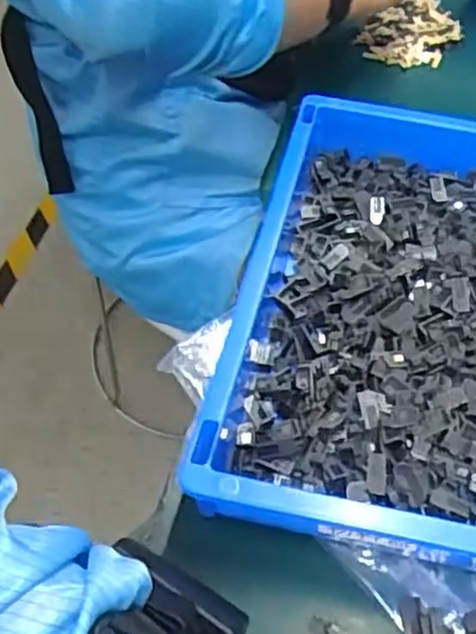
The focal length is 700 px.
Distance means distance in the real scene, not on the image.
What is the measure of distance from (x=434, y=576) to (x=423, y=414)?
84 mm

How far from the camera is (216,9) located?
0.42 meters

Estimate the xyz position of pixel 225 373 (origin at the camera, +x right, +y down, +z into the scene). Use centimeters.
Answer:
(-0.6, 2.8, 35.5)

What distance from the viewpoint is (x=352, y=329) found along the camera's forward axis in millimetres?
422

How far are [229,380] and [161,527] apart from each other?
9.6cm

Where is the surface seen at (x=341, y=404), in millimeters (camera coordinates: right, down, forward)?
(59, 49, 393)

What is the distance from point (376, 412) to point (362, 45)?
0.41 m

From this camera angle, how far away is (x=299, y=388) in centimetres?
40.3

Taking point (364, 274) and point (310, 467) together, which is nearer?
point (310, 467)

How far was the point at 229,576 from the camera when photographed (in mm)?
378

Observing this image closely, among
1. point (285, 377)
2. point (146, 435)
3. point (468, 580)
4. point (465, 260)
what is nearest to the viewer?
point (468, 580)

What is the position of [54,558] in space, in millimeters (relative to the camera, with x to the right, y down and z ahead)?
(-71, 94, 286)

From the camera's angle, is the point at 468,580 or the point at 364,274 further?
the point at 364,274

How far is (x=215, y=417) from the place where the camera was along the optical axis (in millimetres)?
347

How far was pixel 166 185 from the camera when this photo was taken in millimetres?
750

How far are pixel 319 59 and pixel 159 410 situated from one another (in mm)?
735

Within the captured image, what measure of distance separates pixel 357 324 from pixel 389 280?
41 millimetres

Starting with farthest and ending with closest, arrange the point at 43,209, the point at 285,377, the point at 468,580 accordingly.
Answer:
the point at 43,209 > the point at 285,377 > the point at 468,580

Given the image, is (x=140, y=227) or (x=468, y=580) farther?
(x=140, y=227)

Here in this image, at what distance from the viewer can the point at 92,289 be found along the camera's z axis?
140.3 cm

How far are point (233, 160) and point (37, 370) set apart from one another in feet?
2.32

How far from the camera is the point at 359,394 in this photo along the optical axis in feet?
1.30

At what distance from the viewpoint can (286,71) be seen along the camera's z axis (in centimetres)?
67.5
